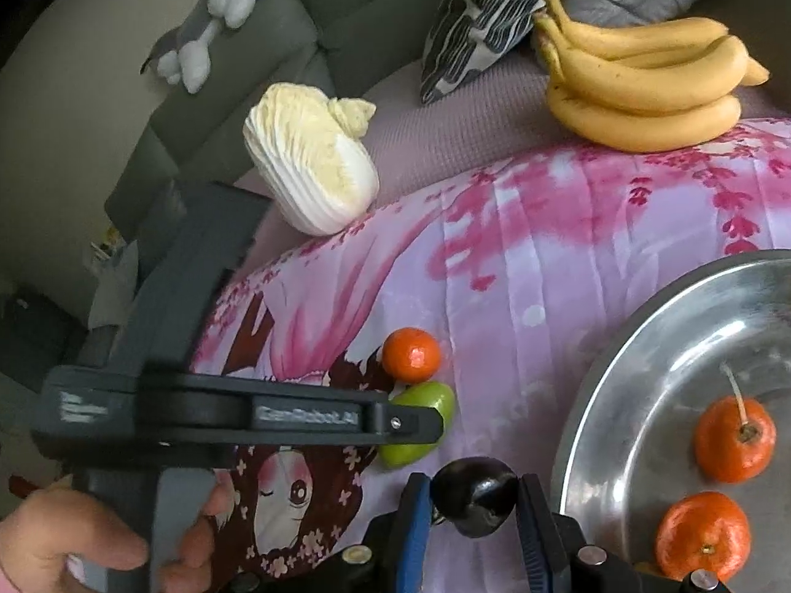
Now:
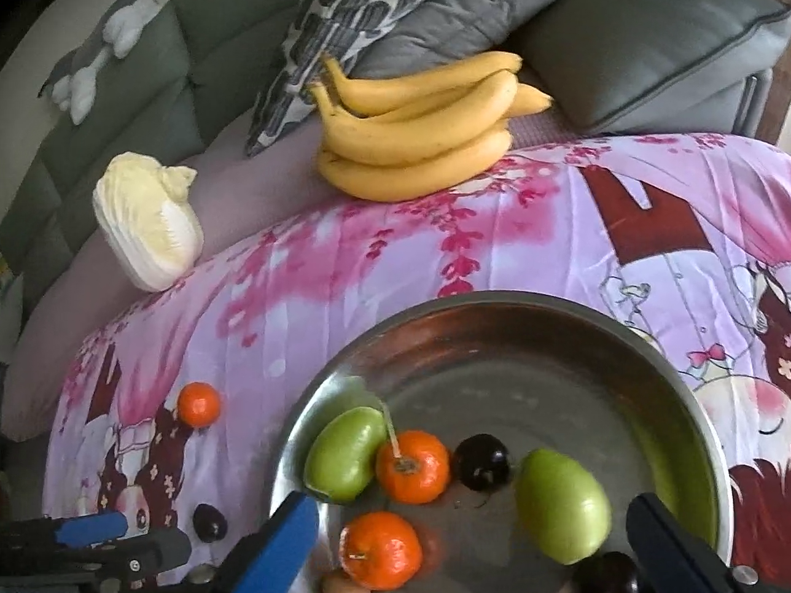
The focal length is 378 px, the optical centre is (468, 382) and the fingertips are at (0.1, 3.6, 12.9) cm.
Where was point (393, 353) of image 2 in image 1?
[705, 308]
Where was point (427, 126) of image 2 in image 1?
[677, 76]
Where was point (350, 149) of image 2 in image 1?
[596, 86]
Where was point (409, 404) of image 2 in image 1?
[717, 367]
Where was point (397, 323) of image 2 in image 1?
[719, 272]
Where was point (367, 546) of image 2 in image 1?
[713, 532]
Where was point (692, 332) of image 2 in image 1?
out of view
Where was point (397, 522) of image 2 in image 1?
[732, 501]
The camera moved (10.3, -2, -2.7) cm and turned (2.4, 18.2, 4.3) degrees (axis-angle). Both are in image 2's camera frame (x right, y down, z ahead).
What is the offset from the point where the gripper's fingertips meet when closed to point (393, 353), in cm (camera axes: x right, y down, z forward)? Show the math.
Match in image 1: (705, 308)
Lens distortion: too large to triangulate
Estimated depth ≈ 21.0 cm
Right of the camera = (x - centre x) × depth / focal length = (393 - 468) × 21.0 / 378 = -4.2 cm
Down from the camera = (y - centre y) × depth / focal length = (353 - 382) × 21.0 / 378 = -1.6 cm
Offset = (right, down, depth) - fingertips = (-4.2, -1.6, 21.0) - (0.1, 3.6, 12.9) = (-4.3, -5.2, 8.1) cm
Between the fingers? no
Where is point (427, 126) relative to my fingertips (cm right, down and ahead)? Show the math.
Match in image 1: (677, 76)
Lens distortion: too large to triangulate
Estimated depth ≈ 24.1 cm
Right of the camera ≈ -3.2 cm
Down from the camera ≈ -19.8 cm
Offset = (right, down, depth) - fingertips = (-3.2, -19.8, 24.1) - (0.1, 3.6, 12.9) = (-3.3, -23.4, 11.2) cm
Between the fingers? no
